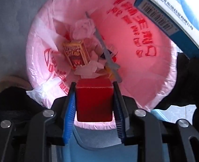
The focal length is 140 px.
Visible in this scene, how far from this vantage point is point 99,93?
108mm

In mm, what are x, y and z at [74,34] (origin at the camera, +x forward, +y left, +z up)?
(339, 63, 114)

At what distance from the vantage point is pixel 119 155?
1.015ft

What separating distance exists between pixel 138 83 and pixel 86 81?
217mm

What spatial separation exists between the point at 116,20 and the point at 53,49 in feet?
0.545

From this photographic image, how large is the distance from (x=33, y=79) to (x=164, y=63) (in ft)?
0.760

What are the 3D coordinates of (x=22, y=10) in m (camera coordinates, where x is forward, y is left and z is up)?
(0.411, 0.275, 0.238)

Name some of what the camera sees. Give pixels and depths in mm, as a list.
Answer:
- small red box [94,102]: 110 mm
- pink bag [144,51]: 309 mm

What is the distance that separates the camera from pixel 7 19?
0.405m

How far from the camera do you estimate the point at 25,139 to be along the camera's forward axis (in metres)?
0.070

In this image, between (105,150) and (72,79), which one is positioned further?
(72,79)

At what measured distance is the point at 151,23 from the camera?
0.253m

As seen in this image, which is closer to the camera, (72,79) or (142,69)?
(142,69)

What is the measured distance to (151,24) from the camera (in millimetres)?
256

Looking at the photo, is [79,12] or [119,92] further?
[79,12]

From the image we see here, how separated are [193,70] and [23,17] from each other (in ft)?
1.685

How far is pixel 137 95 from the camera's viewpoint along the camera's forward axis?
28.2 cm

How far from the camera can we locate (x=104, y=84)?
0.368 ft
